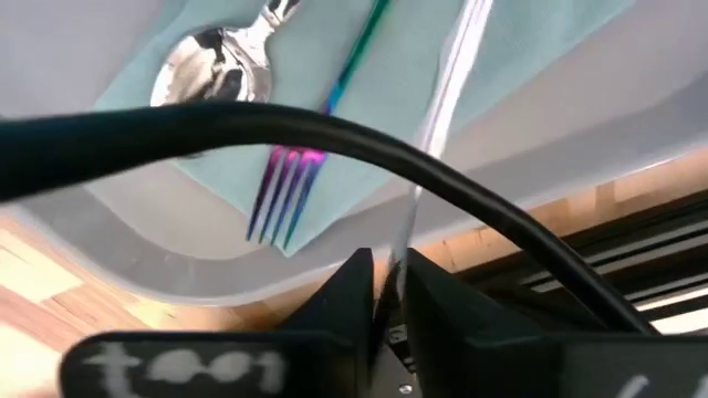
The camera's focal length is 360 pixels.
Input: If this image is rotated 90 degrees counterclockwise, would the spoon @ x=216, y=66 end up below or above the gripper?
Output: below
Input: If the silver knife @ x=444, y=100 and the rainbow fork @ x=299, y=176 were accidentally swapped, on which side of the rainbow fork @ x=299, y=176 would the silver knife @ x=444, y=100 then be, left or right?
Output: left
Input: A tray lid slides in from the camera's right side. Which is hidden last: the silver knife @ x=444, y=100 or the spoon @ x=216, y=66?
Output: the spoon
